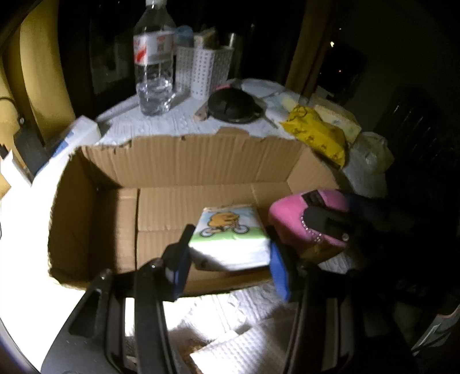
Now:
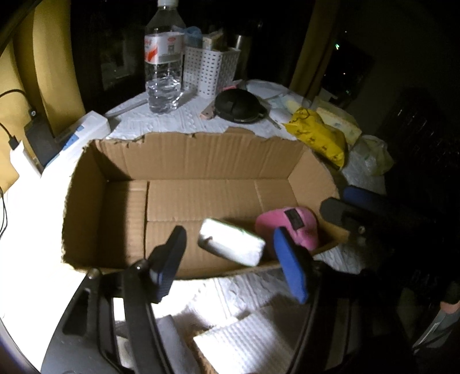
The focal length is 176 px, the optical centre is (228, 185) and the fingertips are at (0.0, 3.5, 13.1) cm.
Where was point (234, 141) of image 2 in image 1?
[226, 142]
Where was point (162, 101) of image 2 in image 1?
[154, 103]
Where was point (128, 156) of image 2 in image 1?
[116, 163]
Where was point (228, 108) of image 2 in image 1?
[222, 108]
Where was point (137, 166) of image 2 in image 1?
[126, 173]
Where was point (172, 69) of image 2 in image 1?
[163, 70]
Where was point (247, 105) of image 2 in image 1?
[242, 105]
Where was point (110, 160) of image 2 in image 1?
[98, 167]
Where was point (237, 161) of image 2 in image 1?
[231, 164]
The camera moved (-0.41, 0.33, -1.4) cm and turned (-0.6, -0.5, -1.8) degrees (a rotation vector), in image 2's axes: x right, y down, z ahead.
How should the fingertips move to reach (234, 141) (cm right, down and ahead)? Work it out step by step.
Match in image 1: (226, 142)
Lens distortion: small
Corrected for the turn = (226, 142) rotated by (0.6, 0.5, 1.8) degrees = (229, 140)
Parallax in x = 229 − 234 = -5 px, too small to triangulate
Estimated depth ≈ 18.2 cm
Right of the camera = (x − centre x) × depth / focal length = (234 − 228) × 18.2 / 176 = 0.6 cm
Down from the camera = (y − centre y) × depth / focal length = (141 − 185) × 18.2 / 176 = -4.5 cm
Offset = (right, down, depth) − fingertips = (0.6, -4.5, 18.2) − (0.0, 3.5, 13.1) = (0.6, -8.0, 5.1) cm
Would closing now pinch that exact spot? no
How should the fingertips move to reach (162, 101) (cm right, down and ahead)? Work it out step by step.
Match in image 1: (154, 103)
Lens distortion: too large to triangulate
Estimated depth ≈ 27.5 cm
Right of the camera ≈ -11.9 cm
Down from the camera ≈ -15.1 cm
Offset = (right, down, depth) − fingertips = (-11.9, -15.1, 27.5) − (0.0, 3.5, 13.1) = (-11.9, -18.6, 14.4) cm
Would closing now pinch that exact spot? no
